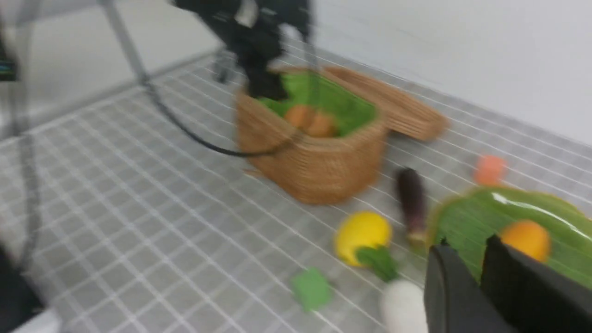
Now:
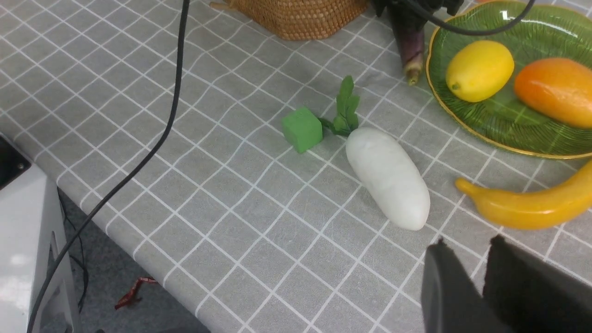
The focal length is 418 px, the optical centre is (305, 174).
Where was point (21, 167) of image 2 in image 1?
[35, 311]
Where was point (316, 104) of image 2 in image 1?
[324, 265]
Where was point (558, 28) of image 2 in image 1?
[551, 211]
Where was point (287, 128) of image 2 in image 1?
[297, 289]
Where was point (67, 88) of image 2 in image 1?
[98, 234]
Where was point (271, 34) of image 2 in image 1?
[291, 197]
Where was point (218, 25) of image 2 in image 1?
[245, 187]
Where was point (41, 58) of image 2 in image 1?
[79, 205]
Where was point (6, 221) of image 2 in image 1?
out of view
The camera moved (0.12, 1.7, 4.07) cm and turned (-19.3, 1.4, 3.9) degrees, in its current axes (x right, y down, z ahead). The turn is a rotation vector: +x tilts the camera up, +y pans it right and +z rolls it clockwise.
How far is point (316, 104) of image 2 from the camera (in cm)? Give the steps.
Match in image 1: (324, 265)
Lens distortion: small
With the camera's turn undone = (324, 265) rotated by (19.3, -1.4, -3.9) degrees = (315, 121)
Parallax in y = 121 - 104 = 17 px
Pixels from centre = 121 - 174 = -53 px
Depth = (focal length * move down - pixels from centre * move ahead) / parallax = (418 * 1.7 - (-53) * 4.07) / 17 = (710.6 - (-215.71)) / 17 = 926.31 / 17 = 54.5 cm
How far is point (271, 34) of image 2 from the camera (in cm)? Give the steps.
Match in image 1: (291, 197)
Lens distortion: small
With the camera's turn undone = (291, 197) rotated by (19.3, -1.4, -3.9) degrees = (277, 54)
Parallax in y = 54 - 34 = 20 px
Pixels from centre = 54 - 174 = -120 px
Depth = (focal length * move down - pixels from centre * move ahead) / parallax = (418 * 1.7 - (-120) * 4.07) / 20 = (710.6 - (-488.4)) / 20 = 1199 / 20 = 60.0 cm
